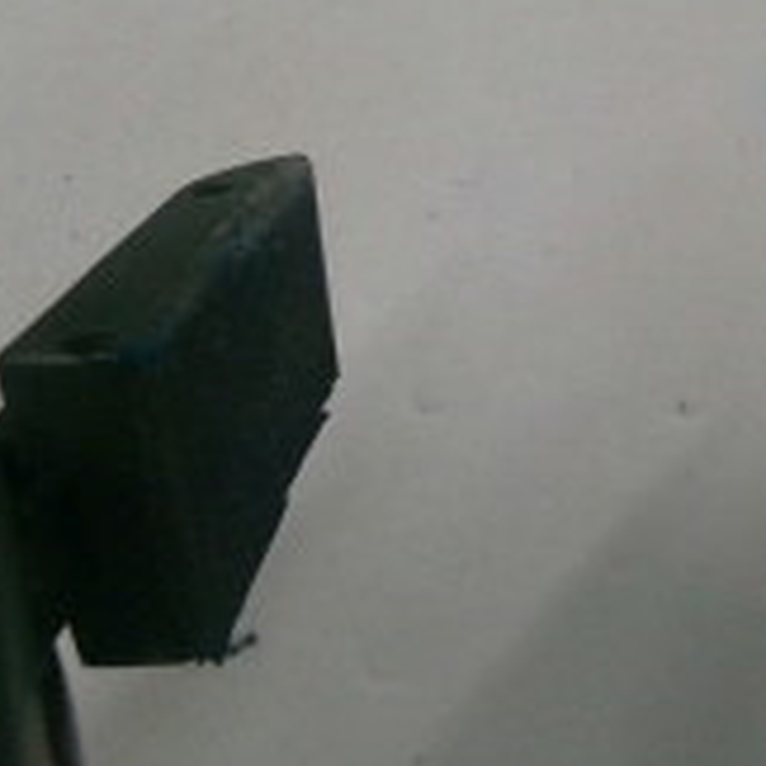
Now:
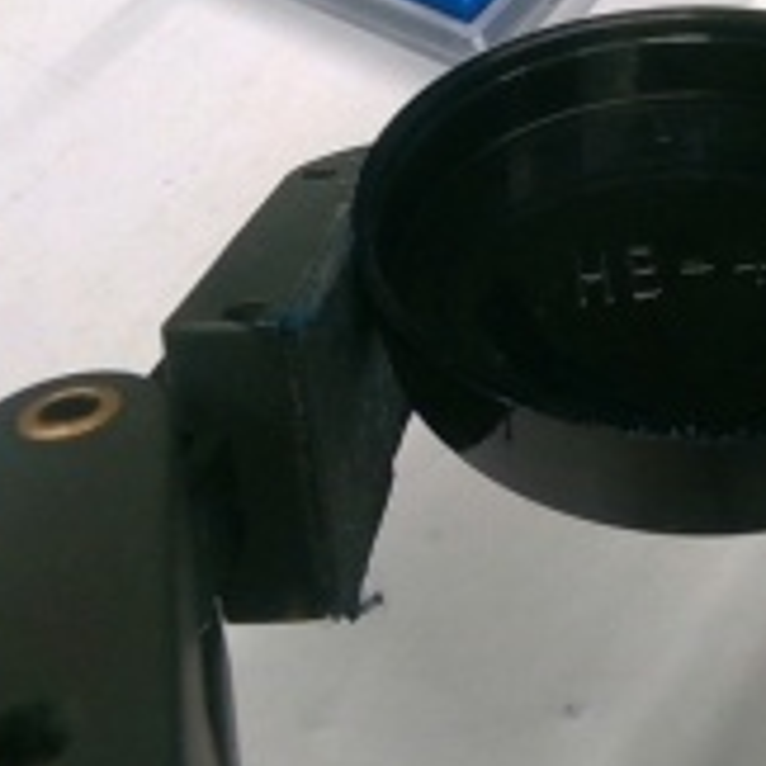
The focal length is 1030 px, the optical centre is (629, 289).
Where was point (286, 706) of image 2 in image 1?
[388, 393]
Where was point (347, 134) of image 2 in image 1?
out of view
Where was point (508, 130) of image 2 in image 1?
moved
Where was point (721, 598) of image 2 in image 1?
out of view
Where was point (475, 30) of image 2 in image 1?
out of view
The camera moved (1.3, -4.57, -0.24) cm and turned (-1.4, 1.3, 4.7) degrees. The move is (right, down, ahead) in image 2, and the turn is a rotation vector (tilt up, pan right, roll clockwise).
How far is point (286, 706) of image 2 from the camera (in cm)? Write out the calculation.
Match in image 1: (388, 393)
Lens distortion: small
Without the rotation = (388, 393) rotated by (1.4, -1.3, -4.7) degrees = (372, 389)
Shift in y = 389 − 706 = -317 px
Pixels from centre = 389 − 289 = 100 px
Depth = (focal length × move down − pixels from centre × move ahead) / shift = (1030 × (-4.57) − 100 × (-0.24)) / (-317) = (-4707.1 − (-24)) / (-317) = -4683.1 / (-317) = 14.8 cm
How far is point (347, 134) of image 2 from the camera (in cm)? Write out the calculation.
Match in image 1: out of view, so can't triangulate
Depth by eye ≈ 20.2 cm
